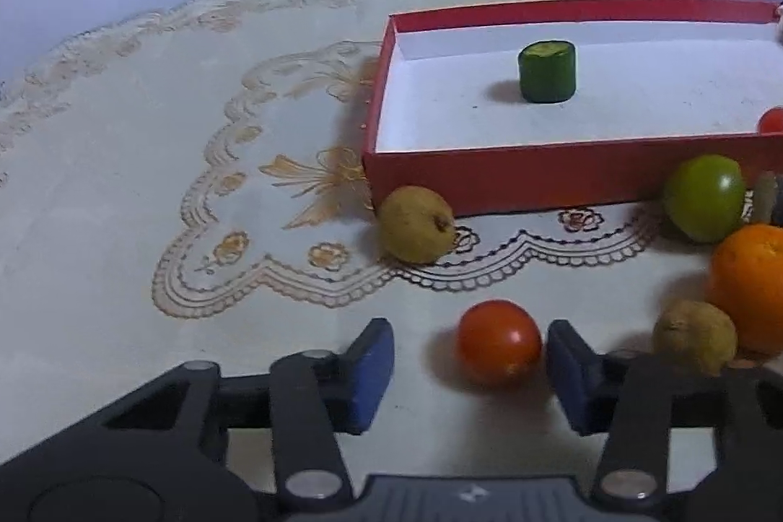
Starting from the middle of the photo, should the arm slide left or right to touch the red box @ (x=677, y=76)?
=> right
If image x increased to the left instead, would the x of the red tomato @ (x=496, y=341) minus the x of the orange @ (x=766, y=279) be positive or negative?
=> positive
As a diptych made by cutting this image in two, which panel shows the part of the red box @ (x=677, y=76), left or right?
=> right
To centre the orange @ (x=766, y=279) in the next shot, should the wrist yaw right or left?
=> right
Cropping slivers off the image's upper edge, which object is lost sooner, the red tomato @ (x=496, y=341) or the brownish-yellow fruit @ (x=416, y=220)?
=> the brownish-yellow fruit
